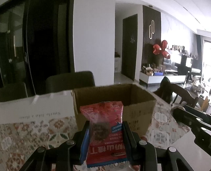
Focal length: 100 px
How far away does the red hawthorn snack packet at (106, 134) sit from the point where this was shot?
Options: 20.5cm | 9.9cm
9.9cm

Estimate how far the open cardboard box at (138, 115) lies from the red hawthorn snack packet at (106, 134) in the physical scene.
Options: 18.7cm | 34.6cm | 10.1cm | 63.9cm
18.7cm

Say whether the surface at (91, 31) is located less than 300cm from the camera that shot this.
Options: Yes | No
Yes

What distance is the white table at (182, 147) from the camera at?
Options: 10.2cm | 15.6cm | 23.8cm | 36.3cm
23.8cm

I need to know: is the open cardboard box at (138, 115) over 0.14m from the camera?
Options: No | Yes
Yes

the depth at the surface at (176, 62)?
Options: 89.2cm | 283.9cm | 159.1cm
283.9cm

